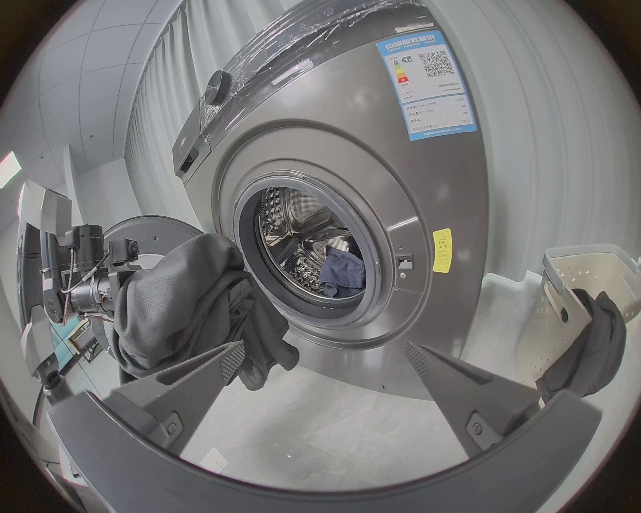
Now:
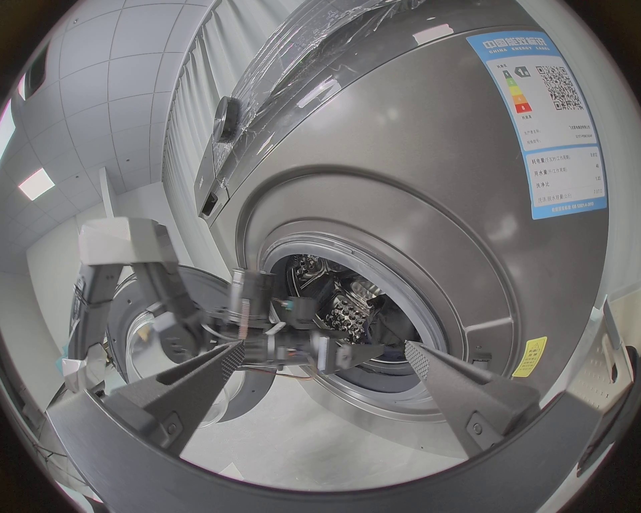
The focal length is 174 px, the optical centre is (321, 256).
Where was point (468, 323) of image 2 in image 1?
[388, 224]
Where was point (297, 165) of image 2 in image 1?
[270, 120]
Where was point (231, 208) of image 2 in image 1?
[212, 159]
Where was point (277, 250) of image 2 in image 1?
[249, 189]
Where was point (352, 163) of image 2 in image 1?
[305, 118]
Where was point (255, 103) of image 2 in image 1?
[244, 78]
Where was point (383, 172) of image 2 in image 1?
[322, 122]
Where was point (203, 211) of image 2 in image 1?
[181, 169]
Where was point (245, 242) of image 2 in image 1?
[220, 190]
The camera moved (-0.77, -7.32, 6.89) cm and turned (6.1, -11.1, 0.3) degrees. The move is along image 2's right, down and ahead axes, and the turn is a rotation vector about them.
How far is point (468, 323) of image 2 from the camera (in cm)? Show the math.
Match in image 1: (388, 224)
Lens distortion: too large to triangulate
Estimated depth: about 11.3 cm
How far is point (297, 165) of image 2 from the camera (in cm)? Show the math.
Match in image 1: (270, 120)
Lens distortion: too large to triangulate
Estimated depth: about 14.3 cm
